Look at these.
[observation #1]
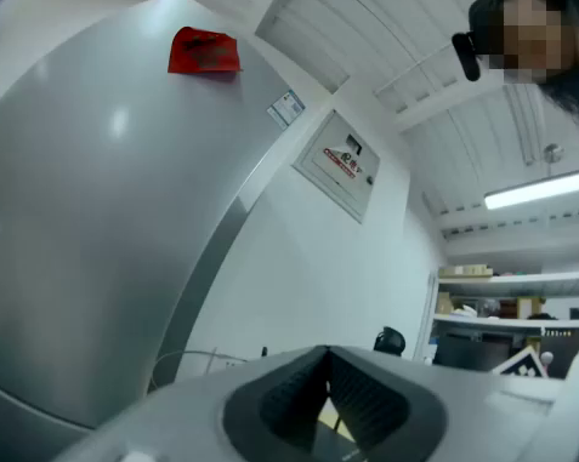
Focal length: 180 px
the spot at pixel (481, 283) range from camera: 42 inches
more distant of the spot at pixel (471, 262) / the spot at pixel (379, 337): the spot at pixel (471, 262)
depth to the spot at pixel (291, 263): 26 inches
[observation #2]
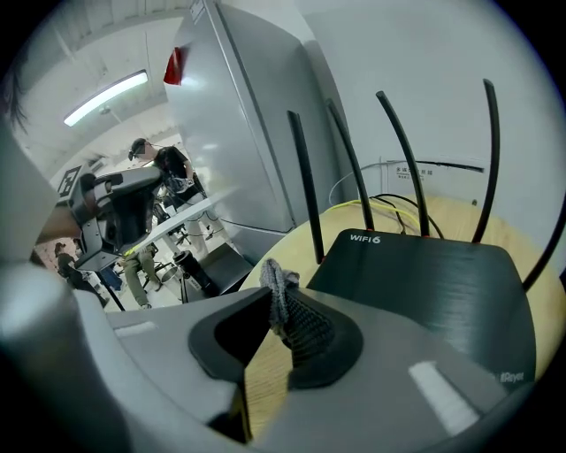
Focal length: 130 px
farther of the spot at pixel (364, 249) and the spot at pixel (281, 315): the spot at pixel (364, 249)
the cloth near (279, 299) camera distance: 4 inches
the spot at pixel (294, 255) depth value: 9 inches
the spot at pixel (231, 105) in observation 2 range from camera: 9 inches
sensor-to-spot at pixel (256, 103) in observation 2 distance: 9 inches
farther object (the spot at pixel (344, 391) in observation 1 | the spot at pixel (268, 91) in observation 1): the spot at pixel (268, 91) in observation 1
